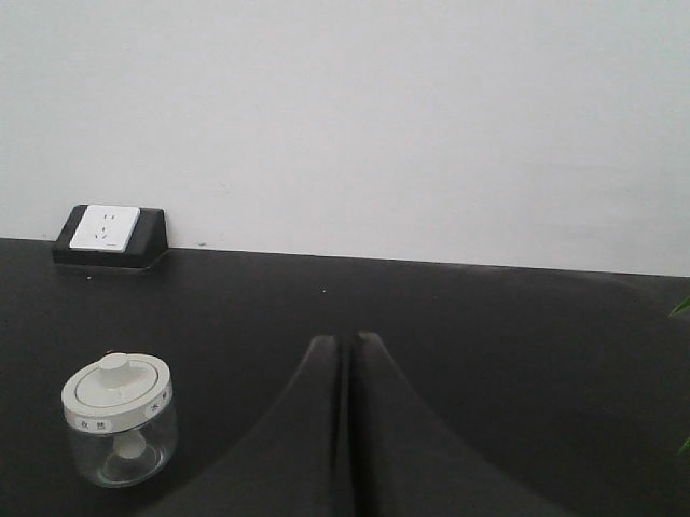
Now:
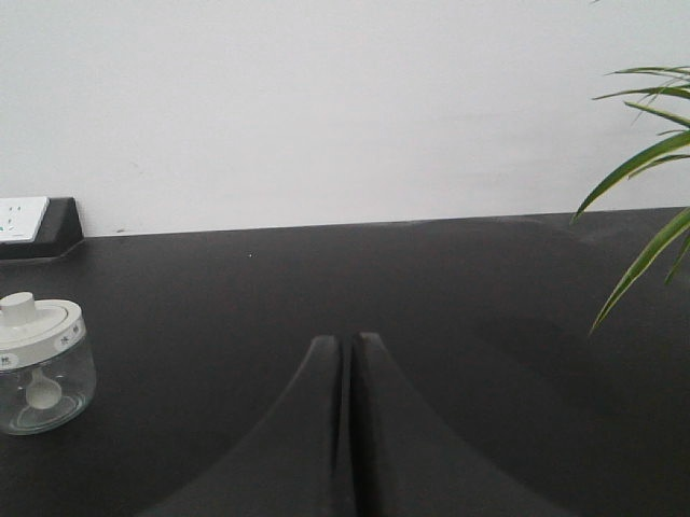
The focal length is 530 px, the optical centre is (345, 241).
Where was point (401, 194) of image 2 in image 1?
[482, 237]
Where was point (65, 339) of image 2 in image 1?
[154, 406]
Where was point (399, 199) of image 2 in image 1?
[479, 242]
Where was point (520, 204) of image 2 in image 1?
[609, 260]
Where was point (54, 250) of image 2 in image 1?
[142, 262]
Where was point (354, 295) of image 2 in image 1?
[427, 358]
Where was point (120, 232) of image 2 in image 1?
[202, 245]
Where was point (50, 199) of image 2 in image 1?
[141, 210]
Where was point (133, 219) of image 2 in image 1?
[215, 234]
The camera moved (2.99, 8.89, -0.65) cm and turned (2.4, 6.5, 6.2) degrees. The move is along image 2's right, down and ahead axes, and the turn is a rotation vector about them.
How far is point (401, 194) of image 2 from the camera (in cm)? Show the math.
In image 1: (482, 237)
Lens distortion: small
Without the rotation = (482, 237) rotated by (-2.4, -6.5, -6.2) degrees = (420, 248)
Disparity in y = 248 − 194 = 54 px
Pixels from centre = 248 − 241 = 7 px
Depth = (focal length × move down − pixels from centre × move ahead) ÷ disparity = (530 × 8.89 − 7 × (-0.65)) ÷ 54 = (4711.7 − (-4.55)) ÷ 54 = 4716.25 ÷ 54 = 87.3 cm
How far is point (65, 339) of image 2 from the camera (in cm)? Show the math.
In image 1: (154, 406)
Lens distortion: small
Without the rotation = (154, 406) rotated by (-2.4, -6.5, -6.2) degrees = (101, 464)
Disparity in y = 464 − 339 = 125 px
Pixels from centre = 464 − 241 = 223 px
Depth = (focal length × move down − pixels from centre × move ahead) ÷ disparity = (530 × 8.89 − 223 × (-0.65)) ÷ 125 = (4711.7 − (-144.95)) ÷ 125 = 4856.65 ÷ 125 = 38.9 cm
